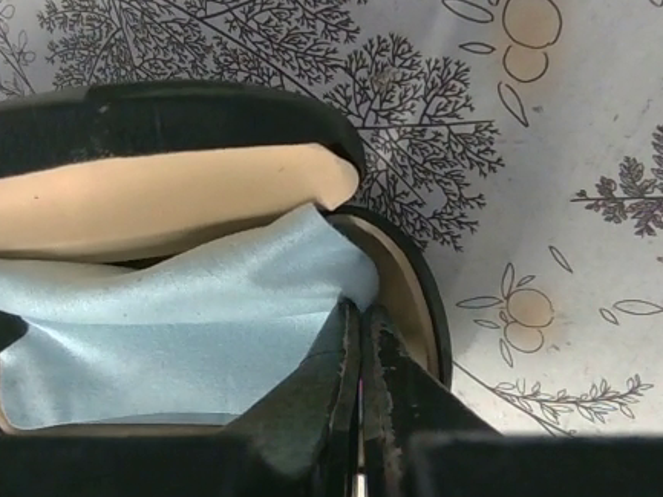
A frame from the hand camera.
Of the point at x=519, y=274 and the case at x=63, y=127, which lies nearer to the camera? The case at x=63, y=127.
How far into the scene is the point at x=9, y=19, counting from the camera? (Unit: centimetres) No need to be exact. 18cm.
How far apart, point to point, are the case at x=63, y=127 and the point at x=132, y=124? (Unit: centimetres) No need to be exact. 1cm.
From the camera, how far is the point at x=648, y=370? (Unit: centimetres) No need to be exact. 13cm.
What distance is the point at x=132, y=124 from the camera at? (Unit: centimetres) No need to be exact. 10cm.
